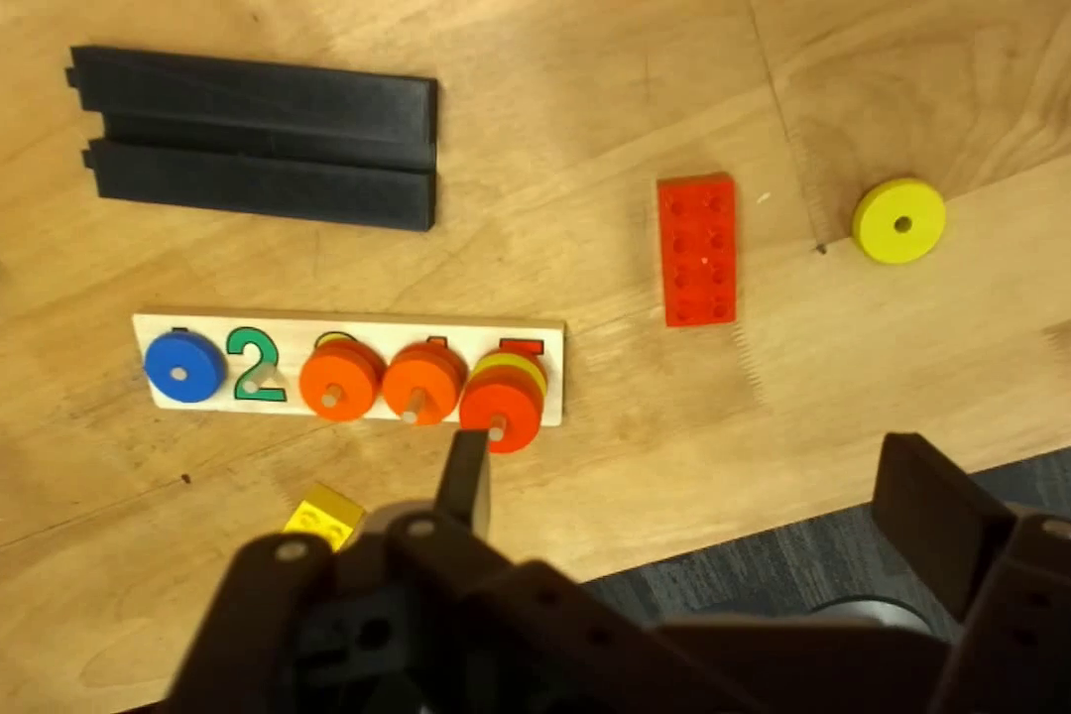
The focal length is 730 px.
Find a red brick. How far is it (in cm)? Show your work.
Location: (698, 251)
Edge pixels: (695, 176), (703, 325)
Apparent span = √((703 - 695)² + (325 - 176)²) = 149 px
True span ≈ 6.5 cm
Distance = focal length · true span / apparent span = 730 · 6.5 / 149 = 31.8 cm
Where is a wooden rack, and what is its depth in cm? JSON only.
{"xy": [551, 381], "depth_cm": 35.2}
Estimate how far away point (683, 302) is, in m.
0.320
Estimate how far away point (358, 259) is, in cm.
34.3
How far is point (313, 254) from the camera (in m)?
0.344
